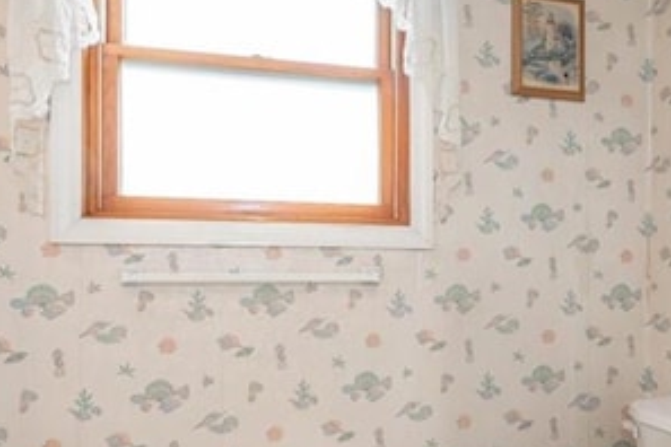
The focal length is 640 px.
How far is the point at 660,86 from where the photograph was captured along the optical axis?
6.01ft

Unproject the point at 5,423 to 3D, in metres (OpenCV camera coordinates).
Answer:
(-0.77, 0.48, 1.62)

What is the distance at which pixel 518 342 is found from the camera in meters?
1.78

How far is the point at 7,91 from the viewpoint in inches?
65.8

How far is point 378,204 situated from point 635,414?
0.89m

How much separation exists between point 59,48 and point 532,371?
4.85 ft

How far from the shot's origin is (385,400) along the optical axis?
172cm

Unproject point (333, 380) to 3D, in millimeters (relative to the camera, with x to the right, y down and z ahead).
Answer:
(2, 425, 1711)

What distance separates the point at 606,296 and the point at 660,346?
0.21 meters

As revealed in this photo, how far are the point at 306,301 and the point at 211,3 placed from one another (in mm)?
832

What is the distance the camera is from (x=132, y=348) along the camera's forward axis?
5.44 ft

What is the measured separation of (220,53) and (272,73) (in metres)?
0.14

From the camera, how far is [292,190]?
70.9 inches

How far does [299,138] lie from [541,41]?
0.75m

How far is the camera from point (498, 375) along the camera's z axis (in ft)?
5.79

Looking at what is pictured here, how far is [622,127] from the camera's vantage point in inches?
73.1

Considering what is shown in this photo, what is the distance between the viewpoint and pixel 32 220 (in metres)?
1.66

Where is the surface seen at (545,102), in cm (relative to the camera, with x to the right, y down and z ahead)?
(62, -35, 183)
